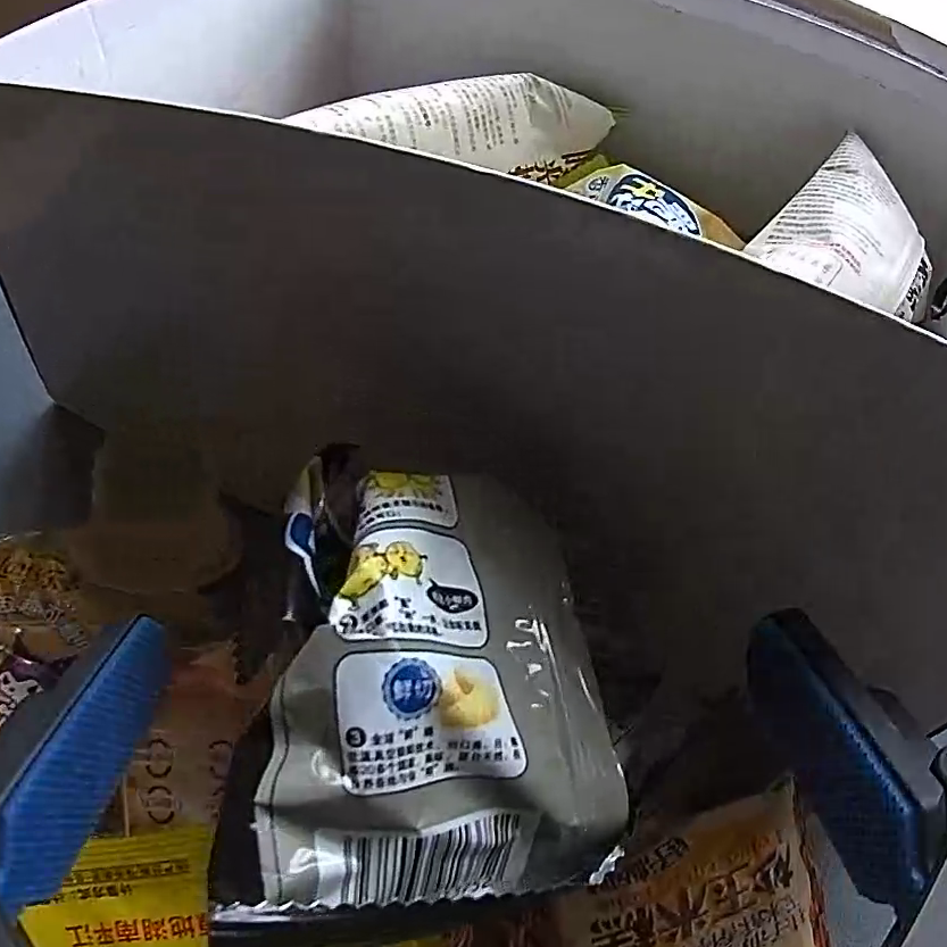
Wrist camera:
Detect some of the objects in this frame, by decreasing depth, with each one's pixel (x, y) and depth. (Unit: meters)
white snack bag: [505, 123], 0.227 m
yellow snack packet: [622, 187], 0.209 m
white snack bag: [848, 232], 0.174 m

